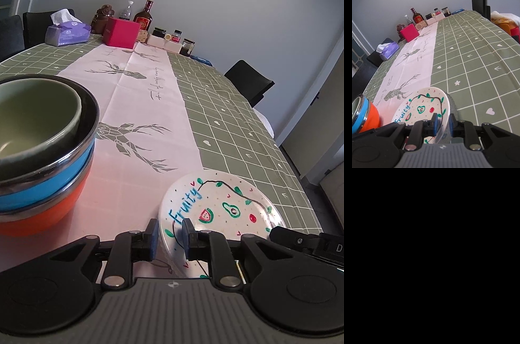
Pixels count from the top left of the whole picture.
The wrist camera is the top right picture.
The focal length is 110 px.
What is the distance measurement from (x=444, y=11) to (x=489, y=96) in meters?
1.049

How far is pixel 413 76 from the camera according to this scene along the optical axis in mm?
379

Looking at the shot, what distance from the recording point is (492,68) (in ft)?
0.741

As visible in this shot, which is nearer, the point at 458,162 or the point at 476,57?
the point at 458,162

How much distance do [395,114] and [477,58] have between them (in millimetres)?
247

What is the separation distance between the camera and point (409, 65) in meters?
0.464

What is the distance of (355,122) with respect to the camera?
0.200 m

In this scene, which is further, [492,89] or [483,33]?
[483,33]

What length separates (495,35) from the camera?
32.0 cm

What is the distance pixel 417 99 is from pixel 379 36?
53.08 inches

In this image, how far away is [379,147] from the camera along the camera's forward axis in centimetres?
5.0

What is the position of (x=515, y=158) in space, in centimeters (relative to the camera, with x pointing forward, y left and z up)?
(3.6, -4.1, -3.8)

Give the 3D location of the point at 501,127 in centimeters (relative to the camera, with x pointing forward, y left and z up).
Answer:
(13.8, -10.1, -6.6)

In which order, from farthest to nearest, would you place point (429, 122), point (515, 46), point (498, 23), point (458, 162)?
point (498, 23) → point (515, 46) → point (429, 122) → point (458, 162)

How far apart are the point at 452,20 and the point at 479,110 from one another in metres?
0.776

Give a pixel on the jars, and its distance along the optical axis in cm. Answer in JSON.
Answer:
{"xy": [445, 11], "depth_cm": 92.3}

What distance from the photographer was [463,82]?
24.5 centimetres

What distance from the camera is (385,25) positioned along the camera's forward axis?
108.2 cm
